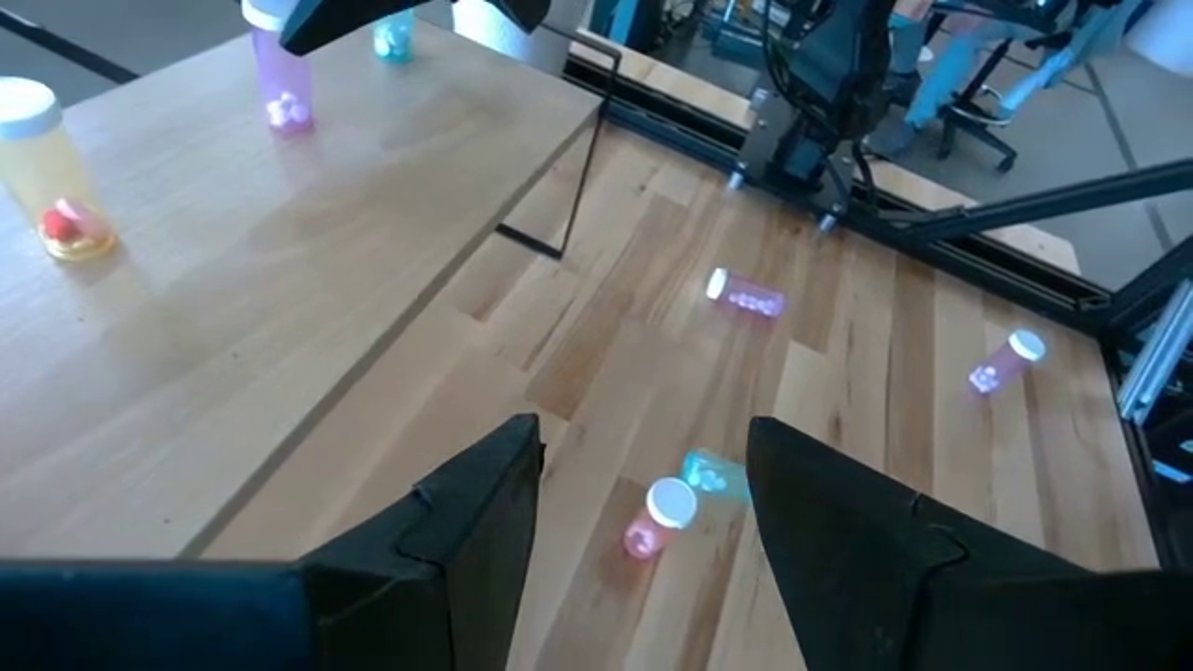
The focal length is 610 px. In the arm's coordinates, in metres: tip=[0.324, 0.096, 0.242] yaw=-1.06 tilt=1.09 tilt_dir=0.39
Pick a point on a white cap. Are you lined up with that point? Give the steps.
White cap: at (30, 110)
Going straight down, the gripper lands: below the image
Gap right in the image ≈ -0.188 m
Gap up in the image ≈ 0.123 m
Image right, in the arm's axes = (cos(yaw), sin(yaw)) = (cos(-1.06), sin(-1.06)) = (0.489, -0.872)
Image up, in the arm's axes = (-sin(yaw), cos(yaw)) = (0.872, 0.489)
Move = gap right × image right + gap up × image up = -0.188 × (0.489, -0.872) + 0.123 × (0.872, 0.489) = (0.015, 0.224) m
Target = tip + move = (0.324, 0.096) + (0.015, 0.224) = (0.339, 0.320) m
Length of the move = √(0.015² + 0.224²) = 0.225 m
Lined up (within 0.02 m)? 0.225 ≥ 0.02, so no
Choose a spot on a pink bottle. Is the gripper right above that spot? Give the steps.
Pink bottle: at (664, 519)
Going straight down, the gripper lands: below the image
Gap right in the image ≈ 0.069 m
Gap up in the image ≈ 0.085 m
Image right, in the arm's axes = (cos(yaw), sin(yaw)) = (cos(-1.06), sin(-1.06)) = (0.489, -0.872)
Image up, in the arm's axes = (-sin(yaw), cos(yaw)) = (0.872, 0.489)
Move = gap right × image right + gap up × image up = 0.069 × (0.489, -0.872) + 0.085 × (0.872, 0.489) = (0.108, -0.019) m
Target = tip + move = (0.324, 0.096) + (0.108, -0.019) = (0.432, 0.077) m
Length of the move = √(0.108² + (-0.019)²) = 0.110 m
Lined up (within 0.02 m)? 0.110 ≥ 0.02, so no
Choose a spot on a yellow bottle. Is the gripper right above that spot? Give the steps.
Yellow bottle: at (43, 174)
Going straight down, the gripper lands: below the image
Gap right in the image ≈ -0.194 m
Gap up in the image ≈ 0.121 m
Image right, in the arm's axes = (cos(yaw), sin(yaw)) = (cos(-1.06), sin(-1.06)) = (0.489, -0.872)
Image up, in the arm's axes = (-sin(yaw), cos(yaw)) = (0.872, 0.489)
Move = gap right × image right + gap up × image up = -0.194 × (0.489, -0.872) + 0.121 × (0.872, 0.489) = (0.011, 0.228) m
Target = tip + move = (0.324, 0.096) + (0.011, 0.228) = (0.335, 0.324) m
Length of the move = √(0.011² + 0.228²) = 0.228 m
Lined up (within 0.02 m)? 0.228 ≥ 0.02, so no
